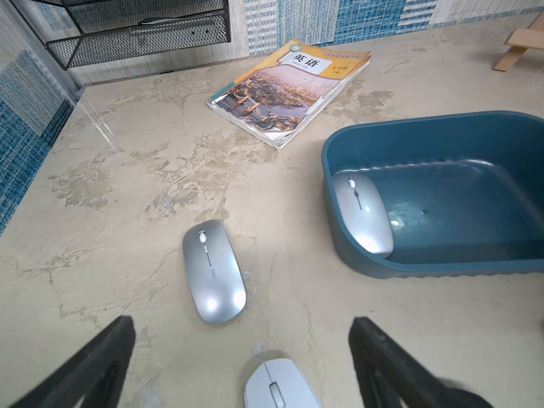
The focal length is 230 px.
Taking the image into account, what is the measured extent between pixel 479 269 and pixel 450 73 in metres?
0.370

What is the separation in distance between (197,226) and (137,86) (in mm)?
388

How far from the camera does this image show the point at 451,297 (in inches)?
9.64

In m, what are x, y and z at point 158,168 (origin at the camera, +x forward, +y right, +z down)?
(0.341, -0.181, -0.053)

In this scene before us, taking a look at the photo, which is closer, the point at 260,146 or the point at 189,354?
the point at 189,354

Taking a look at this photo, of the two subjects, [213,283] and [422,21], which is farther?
[422,21]

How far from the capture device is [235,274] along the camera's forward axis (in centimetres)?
23.5

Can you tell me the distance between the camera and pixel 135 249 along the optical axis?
0.893 feet

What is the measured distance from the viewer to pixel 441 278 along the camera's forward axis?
0.254 metres

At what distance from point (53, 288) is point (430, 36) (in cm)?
74.9

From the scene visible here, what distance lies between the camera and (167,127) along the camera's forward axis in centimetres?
39.0

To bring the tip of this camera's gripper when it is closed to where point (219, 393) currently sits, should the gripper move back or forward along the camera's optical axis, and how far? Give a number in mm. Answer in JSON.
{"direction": "forward", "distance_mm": 107}

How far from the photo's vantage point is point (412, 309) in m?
0.239

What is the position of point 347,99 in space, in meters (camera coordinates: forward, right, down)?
(0.402, 0.125, -0.167)

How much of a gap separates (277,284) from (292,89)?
0.309m

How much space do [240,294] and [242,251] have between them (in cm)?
5.3

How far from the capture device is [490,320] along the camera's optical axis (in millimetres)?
235

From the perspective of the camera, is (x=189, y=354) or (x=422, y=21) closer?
(x=189, y=354)

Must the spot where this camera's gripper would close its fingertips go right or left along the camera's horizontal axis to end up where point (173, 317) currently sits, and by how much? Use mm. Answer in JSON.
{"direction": "left", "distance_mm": 93}

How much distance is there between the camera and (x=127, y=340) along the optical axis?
0.280 feet

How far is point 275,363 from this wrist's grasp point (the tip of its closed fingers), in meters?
0.134

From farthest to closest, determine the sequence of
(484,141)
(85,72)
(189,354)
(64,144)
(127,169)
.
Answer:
(85,72) → (64,144) → (127,169) → (484,141) → (189,354)

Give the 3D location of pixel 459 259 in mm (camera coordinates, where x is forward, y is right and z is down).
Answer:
(260, 188, 52)

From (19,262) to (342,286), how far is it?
40.6cm

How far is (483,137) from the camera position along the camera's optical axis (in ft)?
0.941

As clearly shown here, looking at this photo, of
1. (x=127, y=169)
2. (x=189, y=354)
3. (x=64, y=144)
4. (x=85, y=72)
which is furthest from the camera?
(x=85, y=72)

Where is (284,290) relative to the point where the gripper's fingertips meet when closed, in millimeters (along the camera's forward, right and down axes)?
(152, 23, 37)
